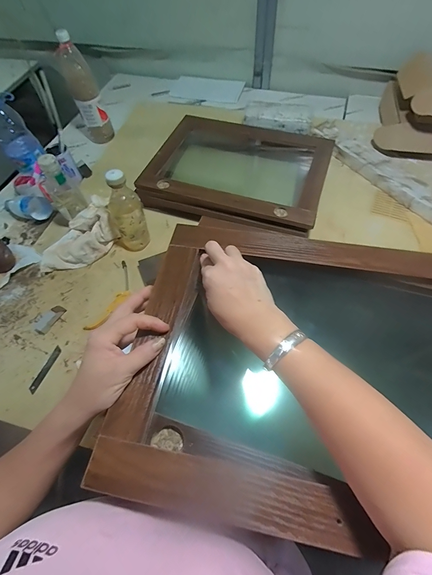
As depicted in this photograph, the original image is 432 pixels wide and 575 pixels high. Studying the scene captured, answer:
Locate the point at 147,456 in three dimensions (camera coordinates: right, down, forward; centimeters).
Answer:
(-6.8, 16.6, 28.4)

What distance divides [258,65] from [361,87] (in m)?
0.422

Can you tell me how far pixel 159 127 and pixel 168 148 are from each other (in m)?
0.290

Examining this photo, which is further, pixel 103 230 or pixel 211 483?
pixel 103 230

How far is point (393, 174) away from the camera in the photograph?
2.716ft

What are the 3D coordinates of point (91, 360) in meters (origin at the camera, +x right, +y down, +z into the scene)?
(-0.135, 0.079, 0.312)

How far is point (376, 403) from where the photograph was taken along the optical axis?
23.5cm

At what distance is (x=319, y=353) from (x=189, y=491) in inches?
7.04

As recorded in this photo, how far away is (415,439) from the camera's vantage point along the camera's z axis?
213 mm

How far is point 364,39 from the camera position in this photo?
1.047 m

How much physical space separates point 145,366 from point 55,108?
1.776 m

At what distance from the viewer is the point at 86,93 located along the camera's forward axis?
90.6 centimetres

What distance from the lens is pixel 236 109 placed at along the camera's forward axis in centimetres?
115.1

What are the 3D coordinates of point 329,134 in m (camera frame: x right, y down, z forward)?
(0.367, -0.497, 0.938)

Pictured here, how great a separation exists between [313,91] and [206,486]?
144.2 cm

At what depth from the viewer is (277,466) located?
0.285 m

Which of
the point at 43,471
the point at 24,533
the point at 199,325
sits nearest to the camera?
the point at 24,533

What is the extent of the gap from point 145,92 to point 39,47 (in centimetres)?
54.1

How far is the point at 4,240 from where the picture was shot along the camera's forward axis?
804 millimetres

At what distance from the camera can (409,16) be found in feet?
3.207

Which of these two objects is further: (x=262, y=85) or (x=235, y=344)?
(x=262, y=85)

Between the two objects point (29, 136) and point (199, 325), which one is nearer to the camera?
point (199, 325)

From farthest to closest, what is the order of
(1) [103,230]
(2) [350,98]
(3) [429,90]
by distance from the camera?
(2) [350,98] → (3) [429,90] → (1) [103,230]
